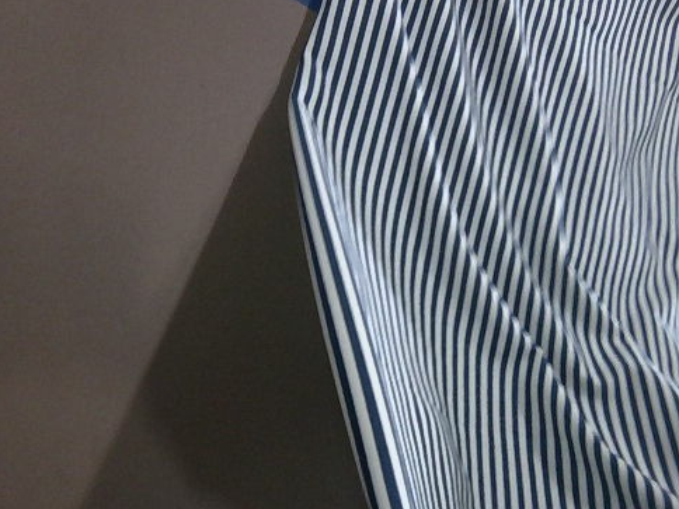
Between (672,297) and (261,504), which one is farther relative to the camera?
(672,297)

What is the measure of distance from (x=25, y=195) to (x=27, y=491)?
0.352 feet

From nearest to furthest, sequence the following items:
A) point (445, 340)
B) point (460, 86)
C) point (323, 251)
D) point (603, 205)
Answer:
point (323, 251) → point (445, 340) → point (460, 86) → point (603, 205)

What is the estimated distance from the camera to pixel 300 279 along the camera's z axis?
0.284 metres

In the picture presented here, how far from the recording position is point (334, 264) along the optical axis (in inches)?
9.32

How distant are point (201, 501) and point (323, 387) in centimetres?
6.6

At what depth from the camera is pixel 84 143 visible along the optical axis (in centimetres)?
26.2

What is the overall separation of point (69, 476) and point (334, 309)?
11.6cm

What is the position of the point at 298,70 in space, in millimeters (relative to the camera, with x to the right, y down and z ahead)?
(-19, -83, 303)

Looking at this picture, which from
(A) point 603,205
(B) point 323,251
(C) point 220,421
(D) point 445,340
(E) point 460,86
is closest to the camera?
(B) point 323,251

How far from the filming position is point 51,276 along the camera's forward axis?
0.816 ft

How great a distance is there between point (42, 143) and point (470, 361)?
0.657 ft

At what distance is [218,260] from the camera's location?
273mm

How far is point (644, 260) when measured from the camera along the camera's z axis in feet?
1.164

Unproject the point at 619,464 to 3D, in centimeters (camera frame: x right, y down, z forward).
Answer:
(12.4, 9.3, 27.8)

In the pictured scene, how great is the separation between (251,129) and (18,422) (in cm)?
14.7

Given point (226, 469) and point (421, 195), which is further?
point (421, 195)

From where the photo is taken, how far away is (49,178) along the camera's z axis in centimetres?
25.5

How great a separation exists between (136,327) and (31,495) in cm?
6.9

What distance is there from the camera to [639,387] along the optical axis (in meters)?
0.311

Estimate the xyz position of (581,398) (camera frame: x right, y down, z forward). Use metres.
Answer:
(0.116, 0.069, 0.303)

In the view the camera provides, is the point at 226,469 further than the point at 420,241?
No

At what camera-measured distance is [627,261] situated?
1.142 feet
